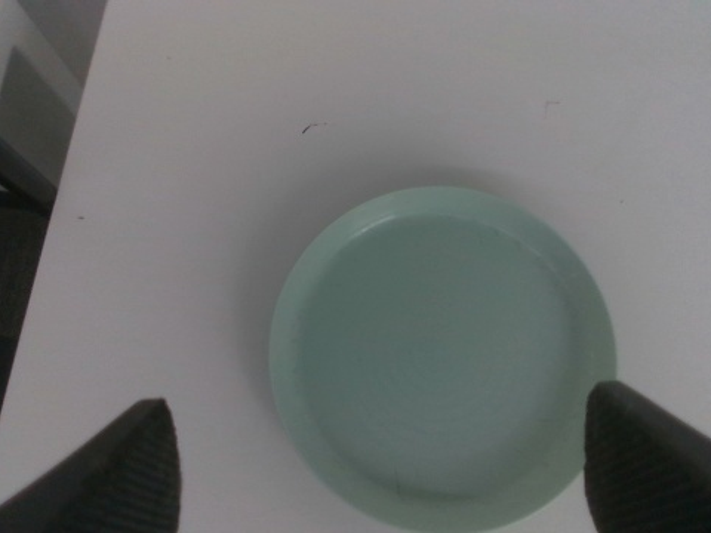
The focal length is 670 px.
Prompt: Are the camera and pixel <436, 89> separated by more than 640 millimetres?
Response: No.

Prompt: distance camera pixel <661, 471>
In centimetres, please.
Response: 9 centimetres.

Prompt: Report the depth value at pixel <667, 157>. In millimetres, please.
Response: 416 millimetres.

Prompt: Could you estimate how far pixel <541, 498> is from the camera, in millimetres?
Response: 344 millimetres.

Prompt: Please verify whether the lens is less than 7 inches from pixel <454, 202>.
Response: No.

